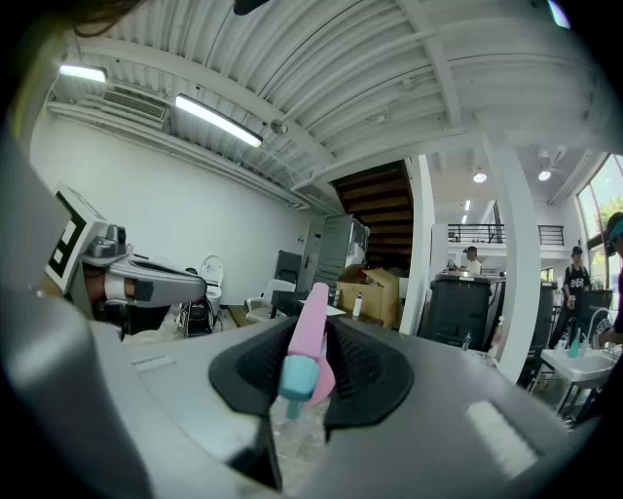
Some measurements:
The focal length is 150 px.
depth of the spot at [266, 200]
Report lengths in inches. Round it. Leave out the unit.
122
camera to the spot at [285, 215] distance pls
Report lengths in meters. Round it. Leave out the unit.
3.45
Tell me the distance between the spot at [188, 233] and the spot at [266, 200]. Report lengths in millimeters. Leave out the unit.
1701
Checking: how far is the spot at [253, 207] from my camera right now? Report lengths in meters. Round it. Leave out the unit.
2.90
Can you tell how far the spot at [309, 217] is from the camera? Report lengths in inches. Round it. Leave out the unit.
156
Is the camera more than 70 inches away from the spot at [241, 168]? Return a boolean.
true
